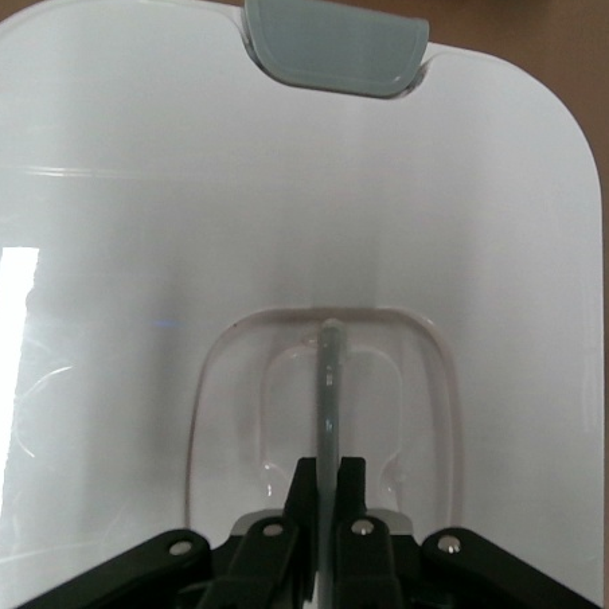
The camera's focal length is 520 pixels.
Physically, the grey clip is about 64 millimetres in length.
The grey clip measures 30 millimetres across.
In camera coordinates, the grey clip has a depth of 185 millimetres.
